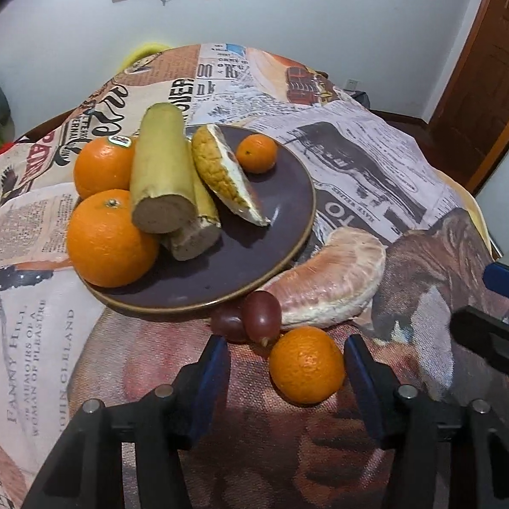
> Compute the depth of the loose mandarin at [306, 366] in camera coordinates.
Approximately 4.2 in
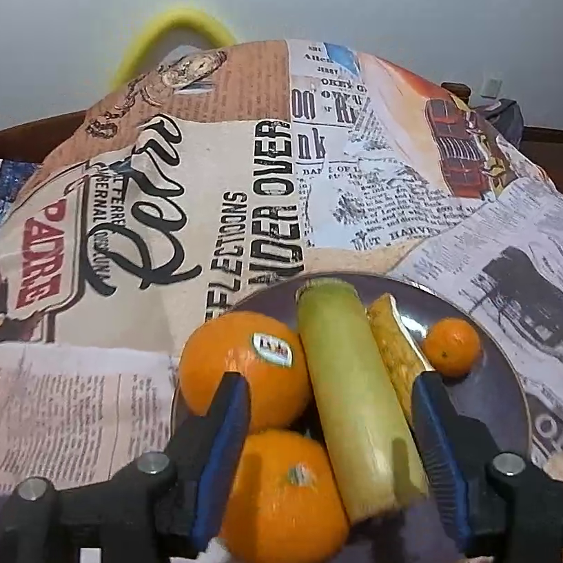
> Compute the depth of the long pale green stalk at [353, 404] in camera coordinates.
Approximately 6.3 in
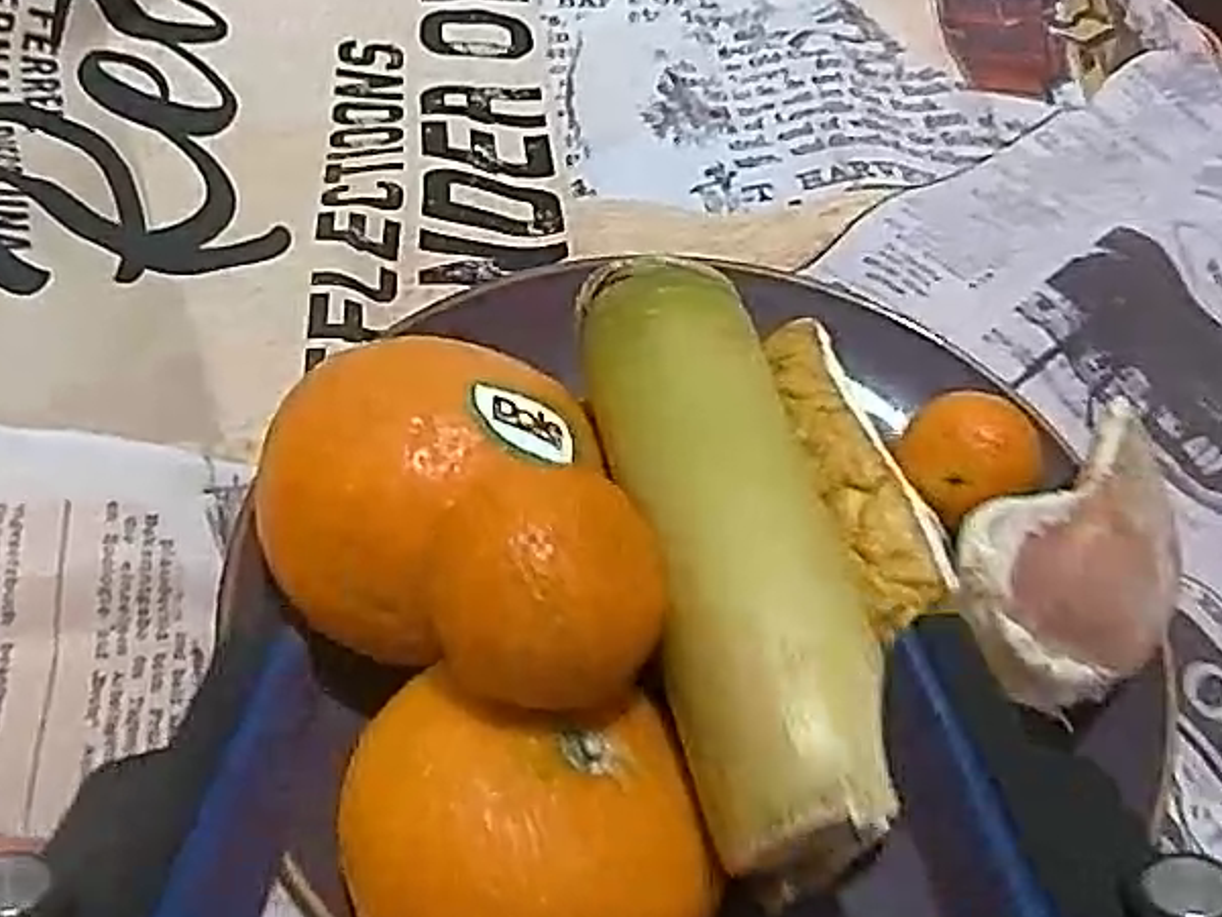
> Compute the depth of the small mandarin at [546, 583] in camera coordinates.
Approximately 6.8 in
